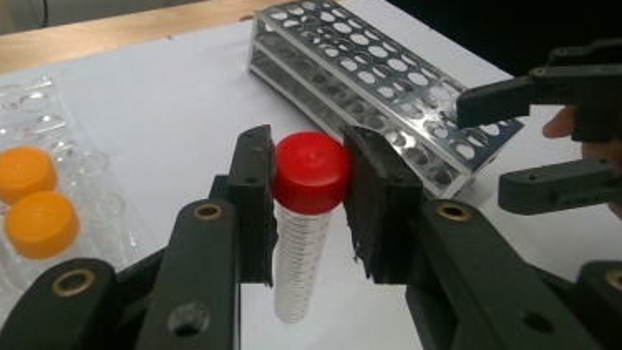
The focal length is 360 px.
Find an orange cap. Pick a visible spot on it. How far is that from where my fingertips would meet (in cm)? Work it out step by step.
Where the fingertips would meet: at (300, 175), depth ≈ 11.4 cm
Orange cap: at (42, 224), depth ≈ 11.8 cm
Forward = object depth − fingertip depth = 11.8 − 11.4 = 0.4 cm
Right of the fingertips ≈ -8.5 cm
Down from the fingertips ≈ 1.7 cm
Straight-line distance = √(forward² + right² + down²) = √(0.4² + (-8.5)² + 1.7²) = 8.7 cm
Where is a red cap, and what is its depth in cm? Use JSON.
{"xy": [312, 163], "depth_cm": 9.9}
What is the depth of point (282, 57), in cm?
35.9
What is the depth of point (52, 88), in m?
0.232
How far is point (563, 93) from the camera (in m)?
0.195
